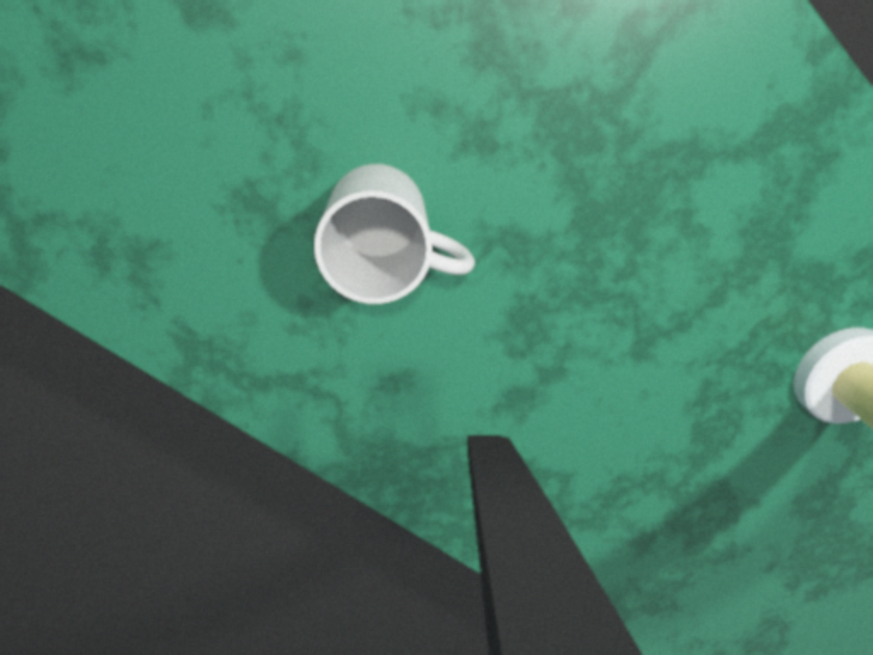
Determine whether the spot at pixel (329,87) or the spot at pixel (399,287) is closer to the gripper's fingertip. Looking at the spot at pixel (329,87) and the spot at pixel (399,287), the one closer to the robot's fingers is the spot at pixel (399,287).
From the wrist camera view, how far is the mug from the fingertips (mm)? The straight-line distance between the gripper tips and the mug is 384 mm.
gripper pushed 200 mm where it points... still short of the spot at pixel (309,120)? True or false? True
